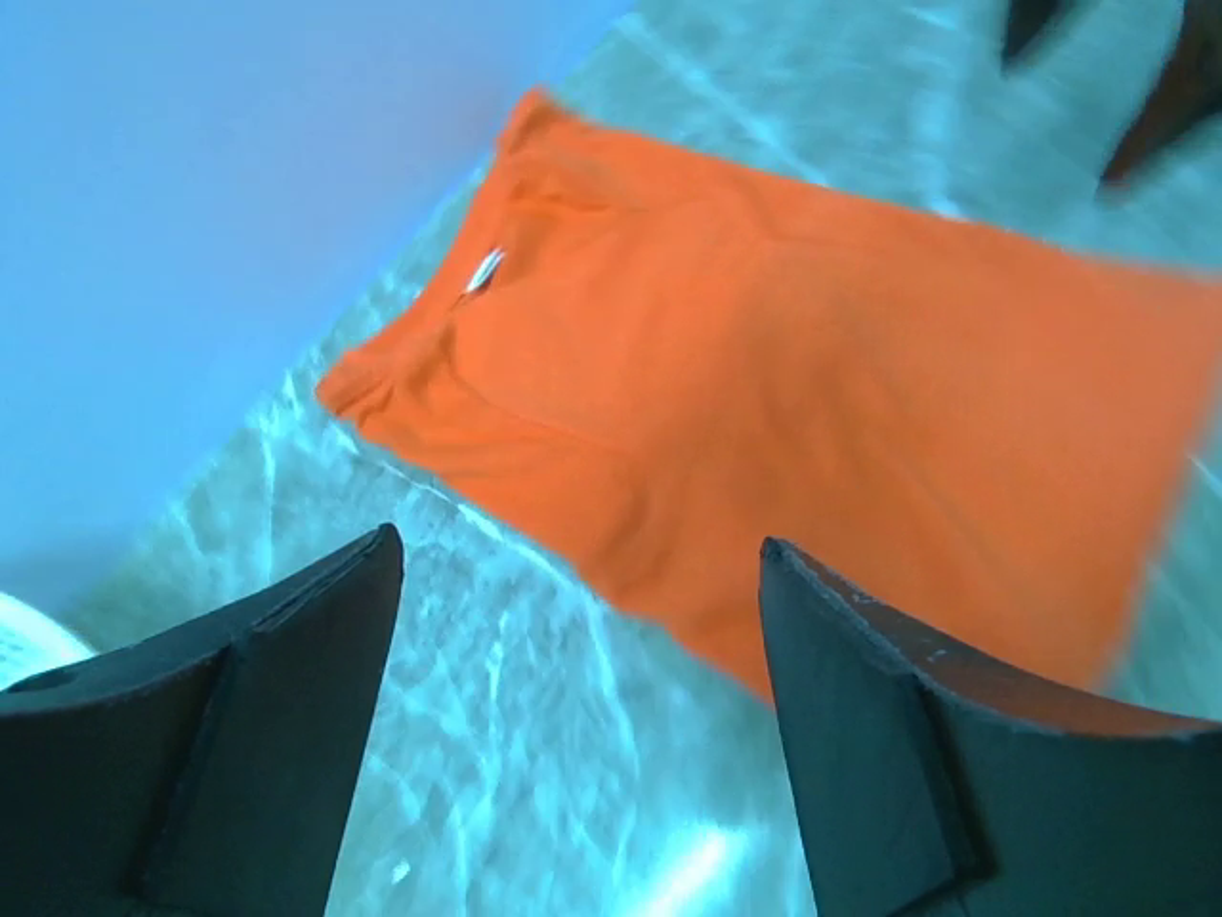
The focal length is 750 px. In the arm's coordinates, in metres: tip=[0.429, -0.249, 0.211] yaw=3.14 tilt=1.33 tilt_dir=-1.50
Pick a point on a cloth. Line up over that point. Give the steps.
Cloth: pixel (711, 354)
Where the gripper would land: (733, 691)
Gap right in the picture ≈ 0.000 m
Gap up in the picture ≈ 0.165 m
Picture right, in the arm's axes = (cos(yaw), sin(yaw)) = (cos(3.14), sin(3.14)) = (-1.000, 0.002)
Picture up, in the arm's axes = (-sin(yaw), cos(yaw)) = (-0.002, -1.000)
Move = gap right × picture right + gap up × picture up = 0.000 × (-1.000, 0.002) + 0.165 × (-0.002, -1.000) = (0.000, -0.165) m
Goal = tip + move = (0.429, -0.249) + (0.000, -0.165) = (0.429, -0.414) m
Distance to move = √(0.000² + (-0.165)²) = 0.165 m
Lined up before the move (within 0.02 m)? 0.165 ≥ 0.02, so no
